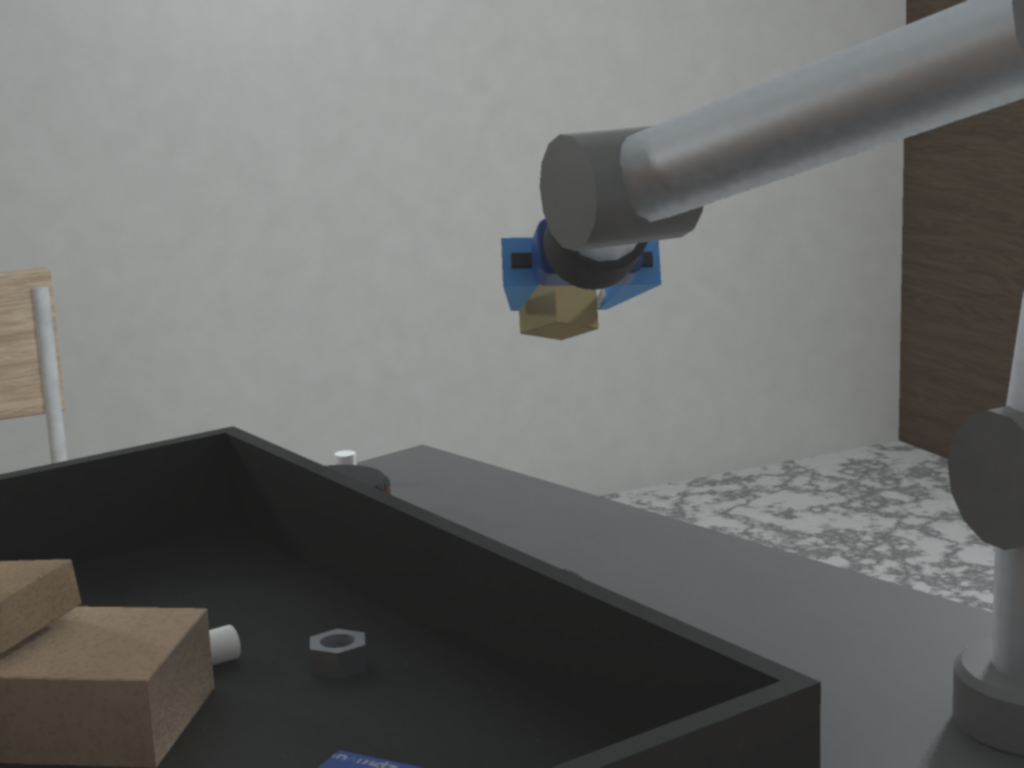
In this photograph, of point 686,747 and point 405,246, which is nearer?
point 686,747

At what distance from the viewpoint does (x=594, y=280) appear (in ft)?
3.628

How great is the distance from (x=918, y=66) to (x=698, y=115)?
155 millimetres

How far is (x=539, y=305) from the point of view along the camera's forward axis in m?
1.276

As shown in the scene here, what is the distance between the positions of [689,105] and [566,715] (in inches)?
131.23

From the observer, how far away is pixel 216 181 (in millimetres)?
3635

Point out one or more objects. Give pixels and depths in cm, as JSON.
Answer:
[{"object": "cube", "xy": [559, 312], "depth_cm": 126.2}]

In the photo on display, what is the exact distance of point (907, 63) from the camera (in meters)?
0.821

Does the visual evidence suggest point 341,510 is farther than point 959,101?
Yes

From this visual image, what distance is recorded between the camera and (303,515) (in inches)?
44.82

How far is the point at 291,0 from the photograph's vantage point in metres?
3.623

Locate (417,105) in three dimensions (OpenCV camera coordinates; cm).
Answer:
(-21.6, -63.7, 379.5)

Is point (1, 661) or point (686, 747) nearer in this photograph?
point (686, 747)

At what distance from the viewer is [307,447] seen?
3853mm

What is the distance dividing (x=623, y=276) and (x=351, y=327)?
2753 millimetres

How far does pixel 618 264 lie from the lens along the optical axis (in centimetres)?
108.3

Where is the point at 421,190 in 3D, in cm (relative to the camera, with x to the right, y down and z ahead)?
(-20.9, -44.8, 384.2)

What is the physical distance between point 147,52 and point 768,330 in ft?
5.737
